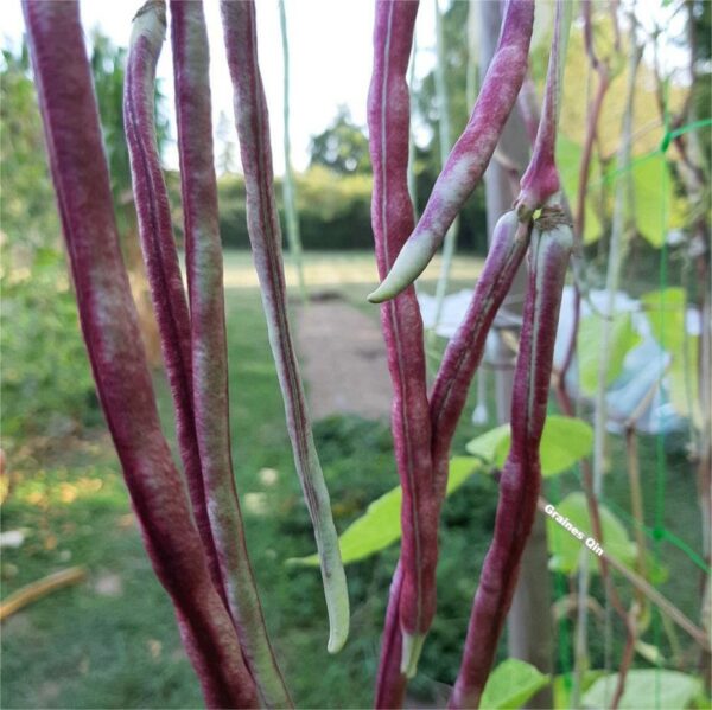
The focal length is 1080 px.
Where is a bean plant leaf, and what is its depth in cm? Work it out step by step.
Location: (483, 455)
Endpoints: (291, 562), (585, 422)
Span in pixels = sqrt((585 - 291)^2 + (562 - 422)^2) = 326 px
True span ≈ 11.9 cm
Depth = focal length * true span / span in pixels = 1080 * 11.9 / 326 = 39.4 cm
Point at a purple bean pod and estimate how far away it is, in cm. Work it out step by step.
Location: (472, 338)
Endpoints: (439, 497), (515, 212)
Span in pixels = sqrt((515 - 439)^2 + (497 - 212)^2) = 295 px
True span ≈ 8.4 cm
Depth = focal length * true span / span in pixels = 1080 * 8.4 / 295 = 30.8 cm
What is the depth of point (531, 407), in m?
0.306
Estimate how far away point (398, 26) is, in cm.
30.1
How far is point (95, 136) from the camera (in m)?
0.271
